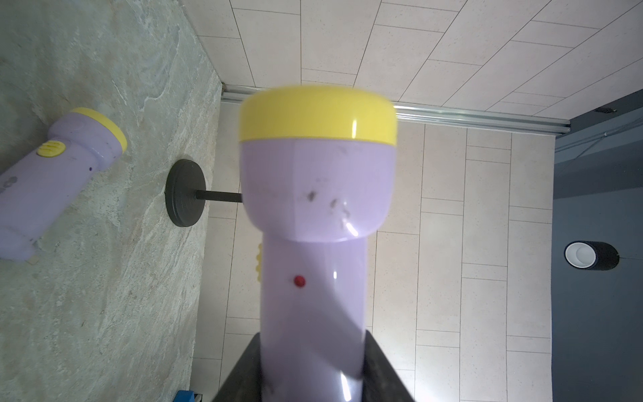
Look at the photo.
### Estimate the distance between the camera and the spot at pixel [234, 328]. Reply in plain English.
Measured from the camera, the spot at pixel [234, 328] is 56.2 cm away.

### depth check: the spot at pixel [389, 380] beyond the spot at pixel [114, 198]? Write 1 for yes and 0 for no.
0

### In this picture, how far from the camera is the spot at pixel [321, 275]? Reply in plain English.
In this image, the depth of the spot at pixel [321, 275] is roughly 6.6 cm.

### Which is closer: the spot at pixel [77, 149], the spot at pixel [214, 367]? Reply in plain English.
Looking at the spot at pixel [77, 149] and the spot at pixel [214, 367], the camera sits closer to the spot at pixel [77, 149].

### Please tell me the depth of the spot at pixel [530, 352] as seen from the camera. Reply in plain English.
As far as I can tell, the spot at pixel [530, 352] is 60.4 cm from the camera.

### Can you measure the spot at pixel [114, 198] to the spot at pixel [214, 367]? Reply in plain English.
Between the spot at pixel [114, 198] and the spot at pixel [214, 367], the distance is 47.5 cm.

